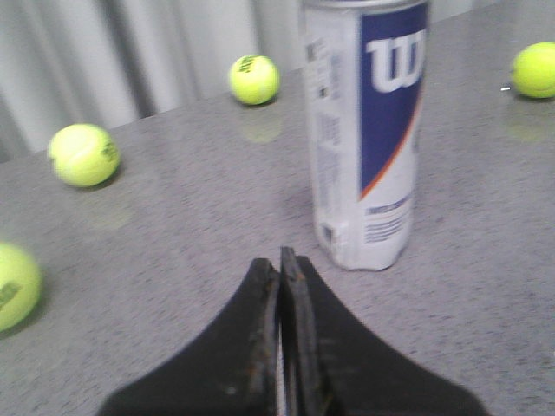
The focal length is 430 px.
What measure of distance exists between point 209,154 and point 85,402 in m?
0.282

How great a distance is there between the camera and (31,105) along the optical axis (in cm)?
49.6

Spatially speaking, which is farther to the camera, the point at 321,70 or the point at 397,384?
the point at 321,70

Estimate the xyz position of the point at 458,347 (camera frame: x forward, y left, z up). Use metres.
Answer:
(0.271, -0.113, -0.099)

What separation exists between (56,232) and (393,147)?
1.049 feet

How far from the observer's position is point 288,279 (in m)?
0.098

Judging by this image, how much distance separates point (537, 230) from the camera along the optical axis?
1.136ft

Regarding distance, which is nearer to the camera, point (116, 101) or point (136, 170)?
point (136, 170)

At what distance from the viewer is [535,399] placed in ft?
0.793

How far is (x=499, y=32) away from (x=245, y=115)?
1.487 feet

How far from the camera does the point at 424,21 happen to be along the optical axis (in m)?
0.216

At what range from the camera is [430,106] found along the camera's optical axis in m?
0.527

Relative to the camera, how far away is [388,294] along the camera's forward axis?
0.306 meters

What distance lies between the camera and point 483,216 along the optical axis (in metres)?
0.365

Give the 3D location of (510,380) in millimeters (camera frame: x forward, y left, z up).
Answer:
(252, -136, -111)

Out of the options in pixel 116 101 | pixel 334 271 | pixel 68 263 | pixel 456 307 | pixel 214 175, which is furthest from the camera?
pixel 116 101

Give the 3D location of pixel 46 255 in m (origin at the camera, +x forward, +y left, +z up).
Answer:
(0.378, 0.203, -0.057)

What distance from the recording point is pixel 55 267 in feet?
1.200

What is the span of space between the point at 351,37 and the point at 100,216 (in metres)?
0.308

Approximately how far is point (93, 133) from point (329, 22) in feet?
0.976

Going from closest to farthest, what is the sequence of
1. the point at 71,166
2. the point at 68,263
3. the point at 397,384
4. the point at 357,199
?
1. the point at 397,384
2. the point at 357,199
3. the point at 68,263
4. the point at 71,166

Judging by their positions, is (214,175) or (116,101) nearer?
(214,175)

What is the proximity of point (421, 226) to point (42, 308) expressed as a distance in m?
0.308
